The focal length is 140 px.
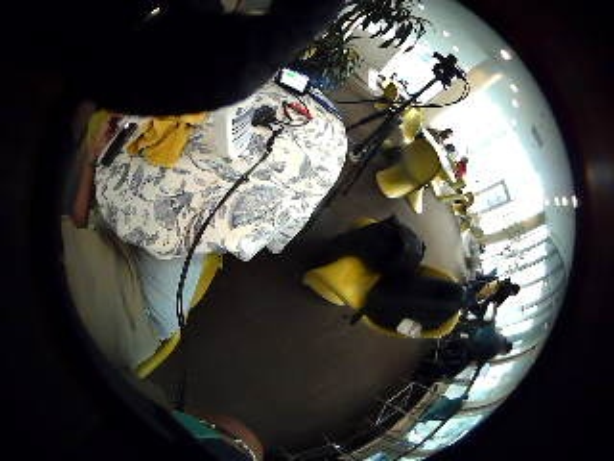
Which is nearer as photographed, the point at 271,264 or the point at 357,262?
the point at 357,262

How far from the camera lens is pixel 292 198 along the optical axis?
12.07 inches

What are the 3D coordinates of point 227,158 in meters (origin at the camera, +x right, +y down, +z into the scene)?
(-0.181, -0.137, 0.268)

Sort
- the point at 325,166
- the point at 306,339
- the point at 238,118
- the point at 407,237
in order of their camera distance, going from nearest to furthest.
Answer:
1. the point at 238,118
2. the point at 325,166
3. the point at 407,237
4. the point at 306,339

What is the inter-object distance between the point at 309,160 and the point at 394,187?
1395 mm

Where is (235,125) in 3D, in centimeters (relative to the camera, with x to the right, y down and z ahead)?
(-13.0, -16.4, 19.8)

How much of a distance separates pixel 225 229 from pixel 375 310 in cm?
67.4

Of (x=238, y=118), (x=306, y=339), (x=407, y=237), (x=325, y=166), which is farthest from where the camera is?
(x=306, y=339)

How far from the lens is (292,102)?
0.407 metres

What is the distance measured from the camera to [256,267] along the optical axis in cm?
97.2

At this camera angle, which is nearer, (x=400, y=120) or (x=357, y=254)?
(x=400, y=120)

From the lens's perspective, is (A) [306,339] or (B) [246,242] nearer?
(B) [246,242]

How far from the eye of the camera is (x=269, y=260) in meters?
1.020

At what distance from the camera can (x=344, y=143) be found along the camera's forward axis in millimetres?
445

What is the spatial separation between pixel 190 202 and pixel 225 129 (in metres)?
0.144

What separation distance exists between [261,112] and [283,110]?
0.086 metres

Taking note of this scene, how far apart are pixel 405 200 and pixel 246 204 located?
6.200 ft

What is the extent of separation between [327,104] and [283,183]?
43.5 centimetres

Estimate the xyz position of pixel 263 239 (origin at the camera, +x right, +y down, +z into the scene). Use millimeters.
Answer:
(-91, 33, 269)

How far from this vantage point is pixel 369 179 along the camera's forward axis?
61.23 inches

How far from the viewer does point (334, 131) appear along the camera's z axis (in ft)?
1.459

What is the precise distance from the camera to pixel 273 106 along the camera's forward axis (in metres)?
0.368

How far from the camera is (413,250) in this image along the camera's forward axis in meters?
0.590
